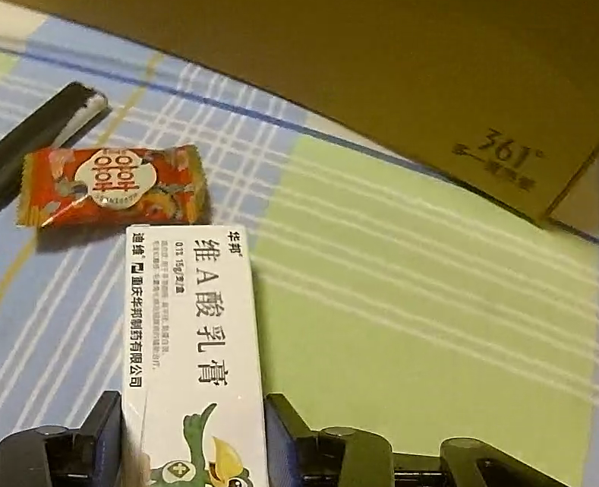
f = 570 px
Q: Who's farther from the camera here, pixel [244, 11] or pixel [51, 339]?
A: Pixel [244, 11]
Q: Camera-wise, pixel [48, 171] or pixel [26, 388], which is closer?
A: Pixel [26, 388]
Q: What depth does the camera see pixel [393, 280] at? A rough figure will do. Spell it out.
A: Twenty-one centimetres
